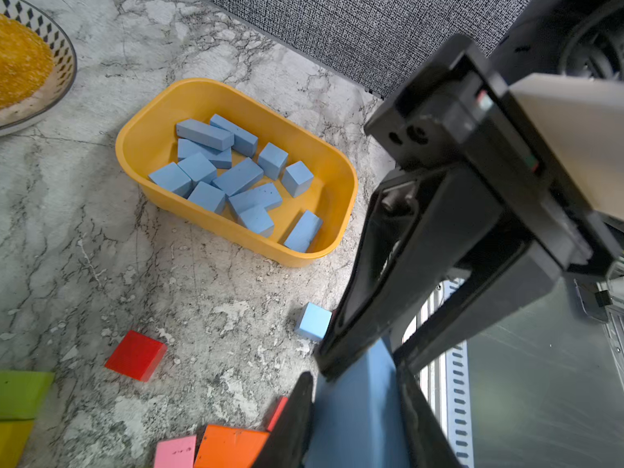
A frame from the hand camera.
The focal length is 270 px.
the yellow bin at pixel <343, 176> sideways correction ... Left by 0.006 m.
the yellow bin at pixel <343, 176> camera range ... 0.375 m.
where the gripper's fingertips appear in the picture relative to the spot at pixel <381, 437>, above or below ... Above.
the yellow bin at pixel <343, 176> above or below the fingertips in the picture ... Above.
